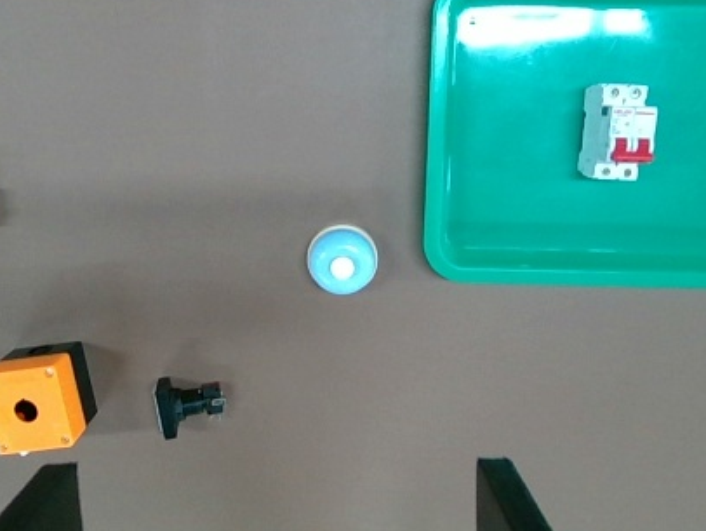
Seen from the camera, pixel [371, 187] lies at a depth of 608 mm.
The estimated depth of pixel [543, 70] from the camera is 582 mm.
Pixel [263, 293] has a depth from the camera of 632 mm.
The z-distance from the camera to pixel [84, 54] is 577 mm.
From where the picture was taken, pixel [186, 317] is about 638 mm away.
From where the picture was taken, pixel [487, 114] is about 592 mm away.
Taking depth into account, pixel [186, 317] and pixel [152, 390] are 84 mm apart.
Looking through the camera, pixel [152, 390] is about 657 mm away.
